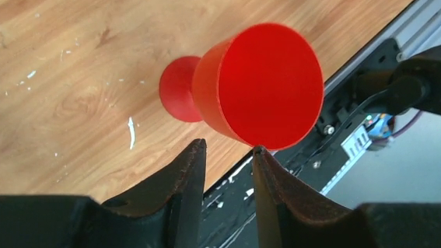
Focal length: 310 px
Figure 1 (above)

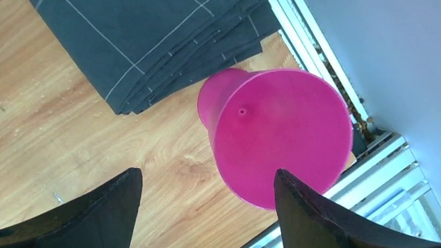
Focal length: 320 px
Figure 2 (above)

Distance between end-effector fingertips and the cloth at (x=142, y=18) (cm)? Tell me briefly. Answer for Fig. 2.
About 19.6 centimetres straight-line.

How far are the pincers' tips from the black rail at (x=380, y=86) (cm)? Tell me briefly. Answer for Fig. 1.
About 31.7 centimetres.

